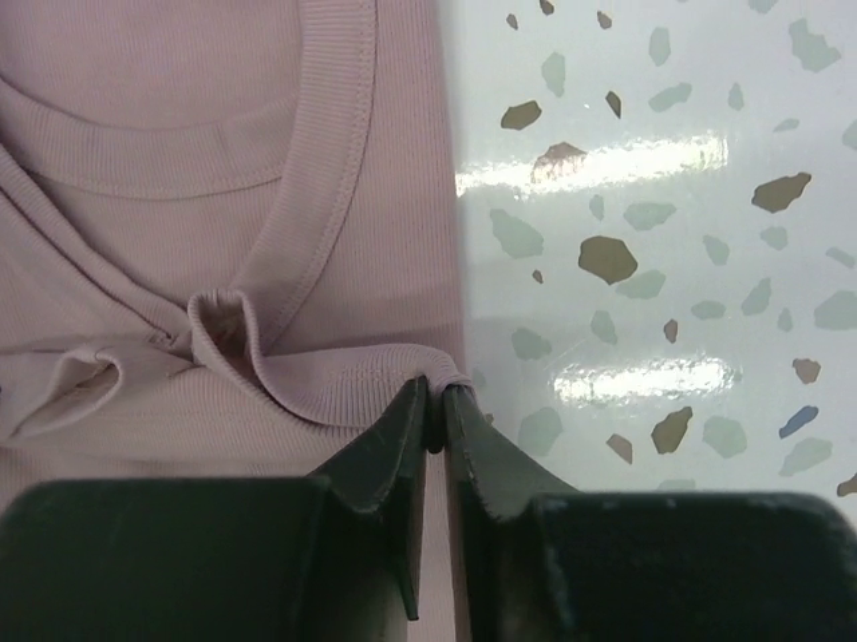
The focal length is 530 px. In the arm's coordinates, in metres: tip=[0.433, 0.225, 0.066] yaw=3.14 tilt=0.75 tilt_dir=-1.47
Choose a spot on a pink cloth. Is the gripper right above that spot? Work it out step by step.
Pink cloth: at (230, 274)
Going straight down, the gripper lands at: (434, 392)
Error right in the picture ≈ -0.079 m
Error up in the picture ≈ 0.032 m
Picture right, in the arm's axes = (cos(yaw), sin(yaw)) = (cos(3.14), sin(3.14)) = (-1.000, 0.002)
Picture up, in the arm's axes = (-sin(yaw), cos(yaw)) = (-0.002, -1.000)
Move = error right × picture right + error up × picture up = -0.079 × (-1.000, 0.002) + 0.032 × (-0.002, -1.000) = (0.079, -0.032) m
New position = tip + move = (0.433, 0.225) + (0.079, -0.032) = (0.512, 0.193) m
Length of the move = √(0.079² + (-0.032)²) = 0.085 m
Lined up (within 0.02 m)? 0.085 ≥ 0.02, so no
